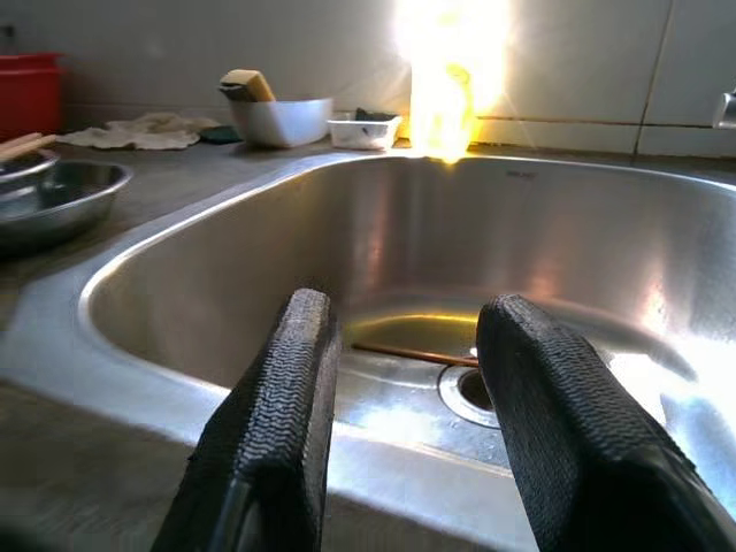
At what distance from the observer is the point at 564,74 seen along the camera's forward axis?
507 millimetres

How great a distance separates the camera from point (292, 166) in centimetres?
47.3

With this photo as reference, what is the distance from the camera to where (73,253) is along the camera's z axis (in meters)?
0.260

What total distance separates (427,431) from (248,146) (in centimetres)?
38.7

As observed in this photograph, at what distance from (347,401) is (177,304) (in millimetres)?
202

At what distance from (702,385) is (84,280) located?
46.8cm

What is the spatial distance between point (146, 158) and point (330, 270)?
9.67 inches

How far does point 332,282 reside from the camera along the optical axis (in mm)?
508

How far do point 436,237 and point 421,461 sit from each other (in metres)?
0.440

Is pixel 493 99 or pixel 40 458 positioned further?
pixel 493 99

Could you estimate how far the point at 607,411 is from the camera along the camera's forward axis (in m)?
0.061

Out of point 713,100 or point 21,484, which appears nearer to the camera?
point 21,484

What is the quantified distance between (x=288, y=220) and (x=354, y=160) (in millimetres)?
117

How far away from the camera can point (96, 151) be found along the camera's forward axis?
56.7cm

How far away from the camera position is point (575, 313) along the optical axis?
1.694 ft

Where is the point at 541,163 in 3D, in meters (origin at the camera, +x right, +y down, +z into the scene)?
(0.186, -0.114, 0.499)

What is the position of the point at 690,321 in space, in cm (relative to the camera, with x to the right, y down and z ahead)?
(29.7, 4.7, 42.7)

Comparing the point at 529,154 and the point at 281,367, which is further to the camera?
the point at 529,154

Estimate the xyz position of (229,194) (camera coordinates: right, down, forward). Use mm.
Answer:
(-111, -61, 376)

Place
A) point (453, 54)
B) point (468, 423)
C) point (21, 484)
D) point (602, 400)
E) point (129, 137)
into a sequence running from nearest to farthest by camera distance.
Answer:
point (602, 400), point (21, 484), point (468, 423), point (453, 54), point (129, 137)

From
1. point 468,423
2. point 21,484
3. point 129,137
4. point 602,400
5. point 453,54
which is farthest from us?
point 129,137

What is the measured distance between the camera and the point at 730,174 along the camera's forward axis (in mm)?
435

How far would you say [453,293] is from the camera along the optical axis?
0.561 metres
